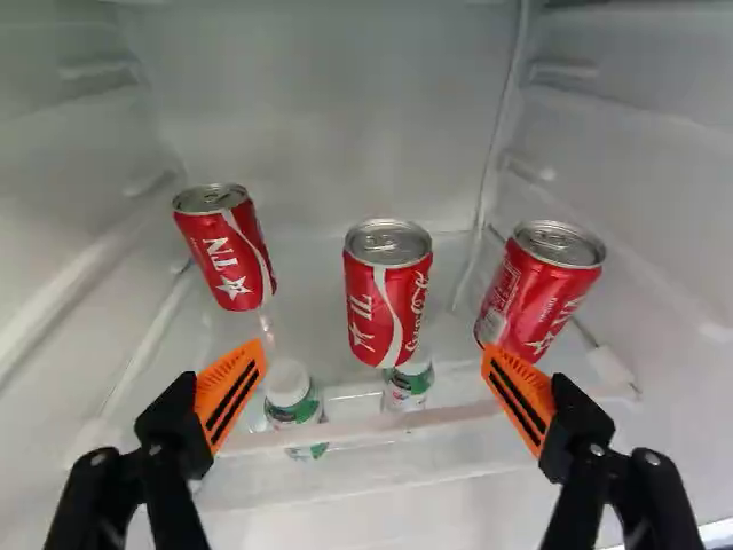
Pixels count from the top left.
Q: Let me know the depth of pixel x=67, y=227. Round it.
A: I'd say 17 cm.
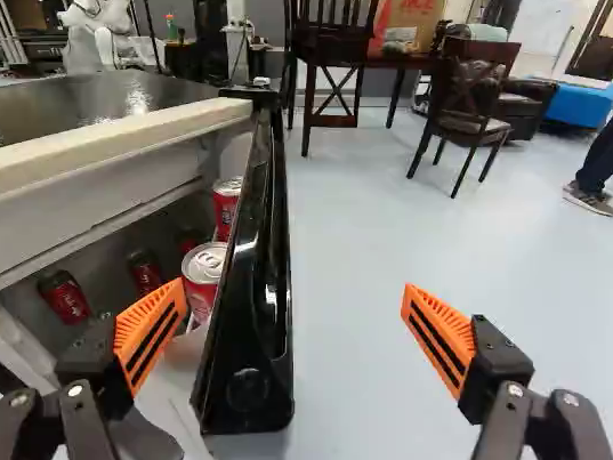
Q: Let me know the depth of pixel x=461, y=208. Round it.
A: I'd say 180 cm.
